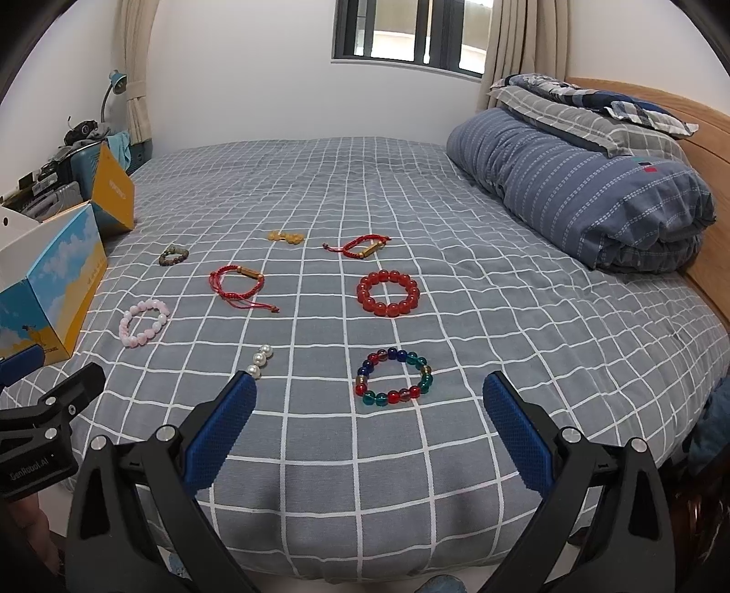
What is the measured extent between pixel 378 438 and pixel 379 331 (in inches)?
4.38

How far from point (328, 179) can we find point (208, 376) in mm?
670

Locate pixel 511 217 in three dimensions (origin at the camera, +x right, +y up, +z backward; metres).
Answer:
(0.338, 0.192, -0.607)

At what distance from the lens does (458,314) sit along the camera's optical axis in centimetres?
29.3

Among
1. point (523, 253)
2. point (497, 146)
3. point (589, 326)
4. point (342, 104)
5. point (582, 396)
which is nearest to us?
point (582, 396)

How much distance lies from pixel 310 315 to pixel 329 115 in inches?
44.33

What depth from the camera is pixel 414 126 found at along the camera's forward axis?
1.092m

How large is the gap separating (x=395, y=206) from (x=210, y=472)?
574 mm

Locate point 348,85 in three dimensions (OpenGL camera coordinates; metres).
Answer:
(-0.103, 0.913, -0.966)

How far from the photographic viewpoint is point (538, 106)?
0.549m

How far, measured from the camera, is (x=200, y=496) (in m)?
0.122

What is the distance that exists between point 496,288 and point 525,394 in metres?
0.158

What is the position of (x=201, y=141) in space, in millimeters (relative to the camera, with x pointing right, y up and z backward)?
(-828, 750, -1021)

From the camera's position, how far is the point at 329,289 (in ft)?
1.013

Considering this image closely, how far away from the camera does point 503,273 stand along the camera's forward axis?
1.193ft

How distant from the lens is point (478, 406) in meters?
0.198

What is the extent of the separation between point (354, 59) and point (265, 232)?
1047 millimetres

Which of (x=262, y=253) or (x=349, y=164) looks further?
(x=349, y=164)

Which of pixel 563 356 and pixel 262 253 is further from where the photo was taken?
pixel 262 253

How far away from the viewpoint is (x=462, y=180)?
874 millimetres

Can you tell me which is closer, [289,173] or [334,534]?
[334,534]

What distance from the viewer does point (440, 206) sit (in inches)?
24.05

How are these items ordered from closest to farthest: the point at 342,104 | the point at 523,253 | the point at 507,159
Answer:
the point at 523,253
the point at 507,159
the point at 342,104
